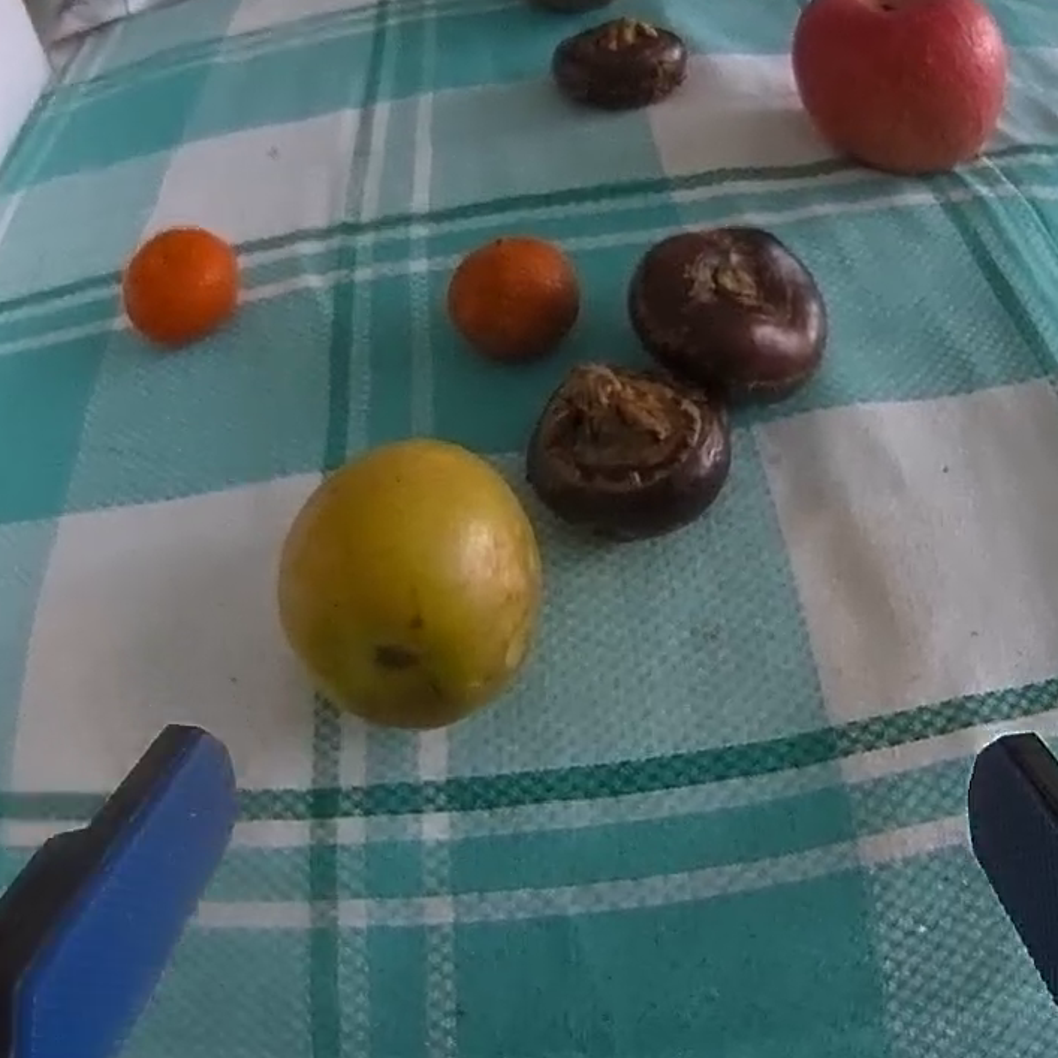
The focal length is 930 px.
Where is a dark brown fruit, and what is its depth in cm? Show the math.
Position in the image: (626, 454)
Edge pixels: (538, 418), (719, 490)
Apparent span = √((719 - 538)² + (490 - 418)²) = 195 px
Real span ≈ 4.0 cm
Depth = focal length · real span / apparent span = 930 · 4.0 / 195 = 19.1 cm
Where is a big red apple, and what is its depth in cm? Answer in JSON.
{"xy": [892, 56], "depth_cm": 22.8}
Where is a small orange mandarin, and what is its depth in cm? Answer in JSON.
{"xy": [186, 271], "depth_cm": 23.2}
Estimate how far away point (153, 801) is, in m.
0.090
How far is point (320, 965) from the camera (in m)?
0.146
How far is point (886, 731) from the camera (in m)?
0.164
